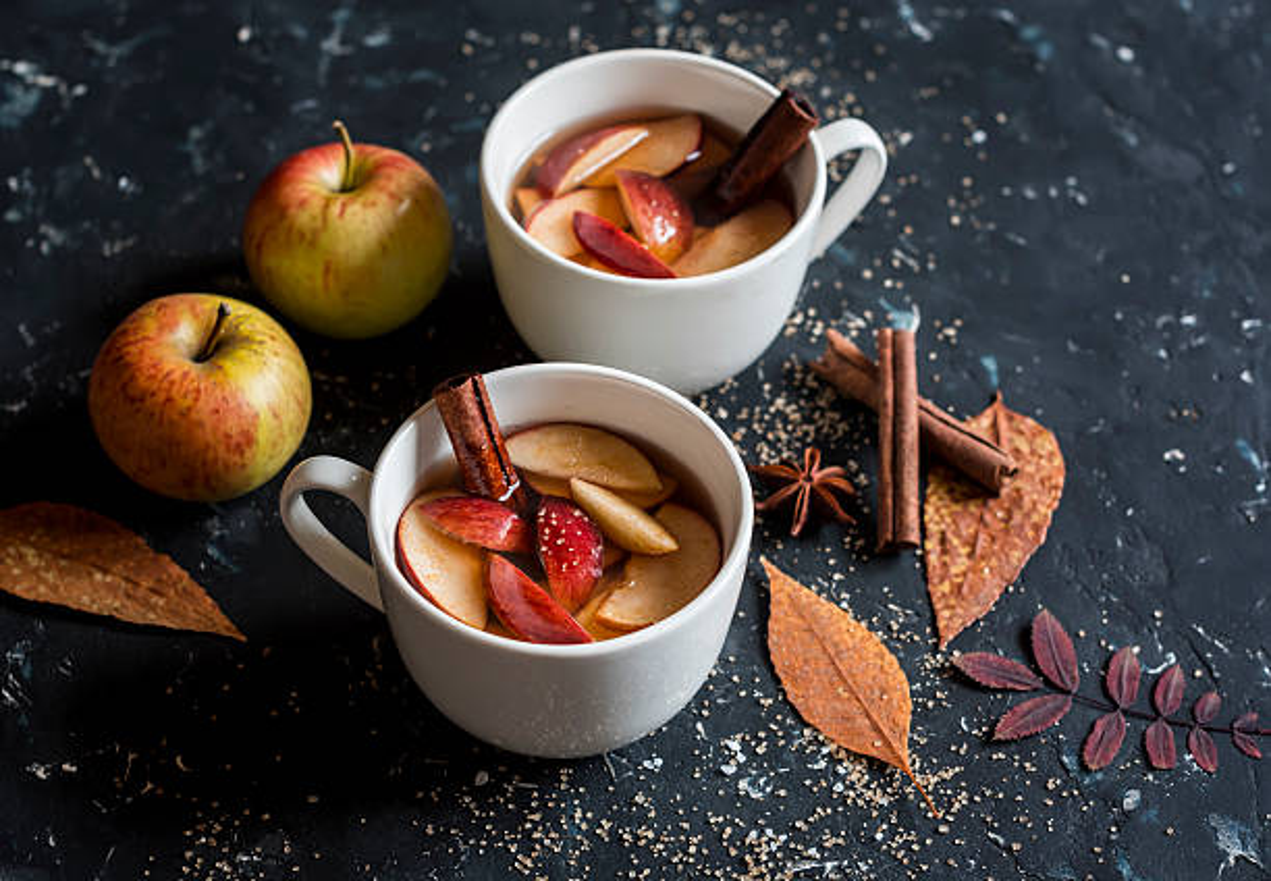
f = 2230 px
The span of the cinnamon stick @ (898, 441) from edge to edge is 12 mm.
The green-yellow apple @ (200, 397) is roughly 67 mm across.
The physical length of the apple slice @ (582, 456) comes to roughly 47 mm.
